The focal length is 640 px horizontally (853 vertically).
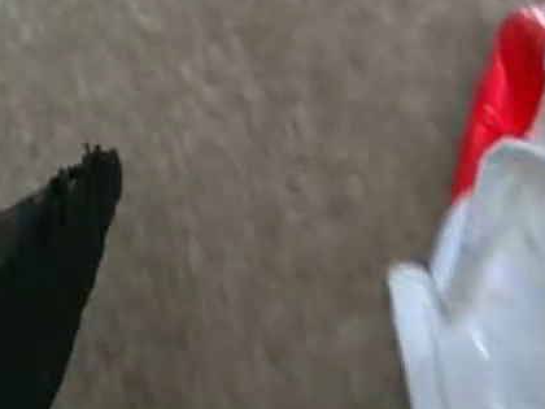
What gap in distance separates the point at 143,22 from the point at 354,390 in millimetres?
78

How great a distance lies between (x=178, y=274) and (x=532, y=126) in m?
0.081

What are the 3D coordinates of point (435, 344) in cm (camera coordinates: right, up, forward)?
(3.5, -2.3, 13.4)

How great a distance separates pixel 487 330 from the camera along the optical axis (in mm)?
131

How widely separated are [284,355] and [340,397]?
0.046 feet

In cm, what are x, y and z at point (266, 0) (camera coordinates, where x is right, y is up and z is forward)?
(-0.1, 3.7, 14.9)

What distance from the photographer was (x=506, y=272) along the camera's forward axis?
0.131 m

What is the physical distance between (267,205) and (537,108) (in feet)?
0.202

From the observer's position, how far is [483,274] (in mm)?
133

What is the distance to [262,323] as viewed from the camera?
13.8 cm

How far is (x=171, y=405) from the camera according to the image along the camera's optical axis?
0.439 feet

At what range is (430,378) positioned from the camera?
0.133 meters

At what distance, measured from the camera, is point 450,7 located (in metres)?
0.155

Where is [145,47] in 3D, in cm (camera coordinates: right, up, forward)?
(-2.8, 2.7, 14.4)

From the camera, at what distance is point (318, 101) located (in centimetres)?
14.7

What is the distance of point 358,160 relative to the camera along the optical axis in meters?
0.146

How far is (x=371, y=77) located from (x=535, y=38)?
0.126 ft
